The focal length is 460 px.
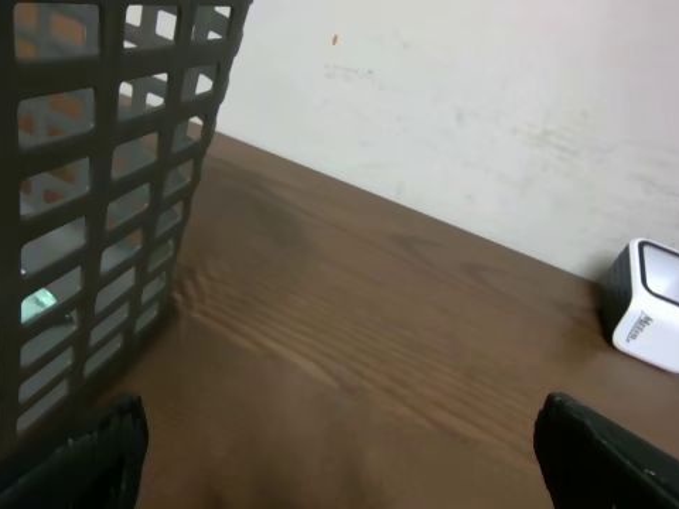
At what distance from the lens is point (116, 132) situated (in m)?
0.164

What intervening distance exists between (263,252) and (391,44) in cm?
30.0

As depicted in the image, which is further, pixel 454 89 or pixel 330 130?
pixel 330 130

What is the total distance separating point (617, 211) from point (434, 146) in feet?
0.767

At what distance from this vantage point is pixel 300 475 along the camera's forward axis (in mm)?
262

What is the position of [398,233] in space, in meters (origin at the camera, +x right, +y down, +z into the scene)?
(0.070, -0.024, 0.549)

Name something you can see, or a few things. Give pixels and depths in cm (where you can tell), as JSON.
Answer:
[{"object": "basket wall", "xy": [51, 212]}, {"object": "scanner", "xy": [659, 306], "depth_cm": 45.0}]

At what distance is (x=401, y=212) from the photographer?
0.601 m

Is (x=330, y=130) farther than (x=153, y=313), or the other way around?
(x=330, y=130)

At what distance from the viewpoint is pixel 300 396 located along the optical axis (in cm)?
30.8

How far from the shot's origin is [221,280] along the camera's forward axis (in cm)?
38.3

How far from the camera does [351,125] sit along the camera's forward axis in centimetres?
59.8

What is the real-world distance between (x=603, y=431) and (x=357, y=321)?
320 millimetres

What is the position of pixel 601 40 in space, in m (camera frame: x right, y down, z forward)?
(0.279, -0.228, 0.486)

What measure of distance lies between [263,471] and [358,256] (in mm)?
261

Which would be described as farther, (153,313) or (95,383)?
(153,313)

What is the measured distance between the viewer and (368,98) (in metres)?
0.577

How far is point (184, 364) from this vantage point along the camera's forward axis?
0.990 ft
